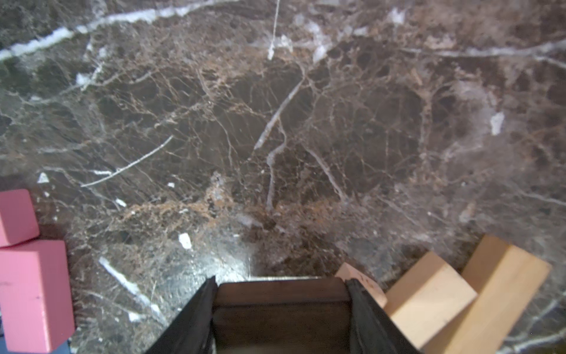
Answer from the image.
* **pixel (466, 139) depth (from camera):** 110 mm.
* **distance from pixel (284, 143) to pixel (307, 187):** 27 mm.
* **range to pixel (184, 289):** 127 mm.
